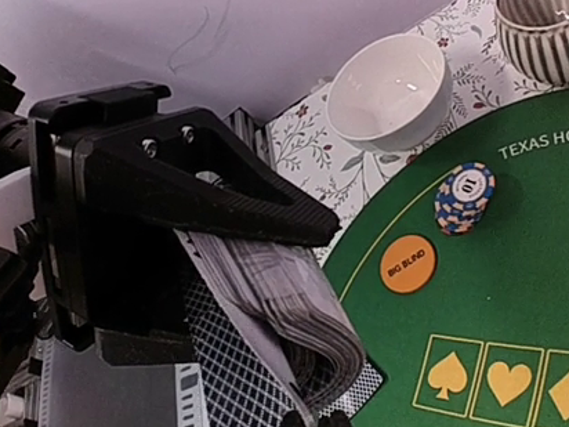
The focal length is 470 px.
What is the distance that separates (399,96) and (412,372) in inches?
9.76

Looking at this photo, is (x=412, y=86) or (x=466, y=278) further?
(x=412, y=86)

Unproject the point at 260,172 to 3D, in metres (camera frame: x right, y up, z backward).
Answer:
(-0.008, 0.014, -0.158)

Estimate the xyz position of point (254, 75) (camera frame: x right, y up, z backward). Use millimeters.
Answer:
(-40, 181, -602)

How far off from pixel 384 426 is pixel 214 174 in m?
0.252

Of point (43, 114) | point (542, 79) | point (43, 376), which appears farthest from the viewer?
point (43, 376)

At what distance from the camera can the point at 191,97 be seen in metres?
0.620

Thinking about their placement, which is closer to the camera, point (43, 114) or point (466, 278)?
point (43, 114)

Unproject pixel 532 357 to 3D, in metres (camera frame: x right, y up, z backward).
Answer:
(0.165, -0.099, -0.276)

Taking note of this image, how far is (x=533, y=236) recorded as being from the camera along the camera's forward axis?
311 mm

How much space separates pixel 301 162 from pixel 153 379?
30.3cm

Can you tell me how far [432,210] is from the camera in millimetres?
378

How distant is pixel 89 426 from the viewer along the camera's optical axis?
56.2cm

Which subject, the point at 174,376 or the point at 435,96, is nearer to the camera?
the point at 435,96

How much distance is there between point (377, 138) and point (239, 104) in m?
0.315

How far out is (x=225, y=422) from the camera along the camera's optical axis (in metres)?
0.118

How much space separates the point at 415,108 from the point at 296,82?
241 mm

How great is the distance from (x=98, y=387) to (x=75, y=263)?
1.711ft

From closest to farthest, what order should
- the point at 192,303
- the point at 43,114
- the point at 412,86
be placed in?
the point at 43,114 → the point at 192,303 → the point at 412,86

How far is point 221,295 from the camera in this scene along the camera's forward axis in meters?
0.111

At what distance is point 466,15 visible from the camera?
0.446m

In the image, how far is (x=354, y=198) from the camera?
44.3cm

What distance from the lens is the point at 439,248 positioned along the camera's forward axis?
14.16 inches
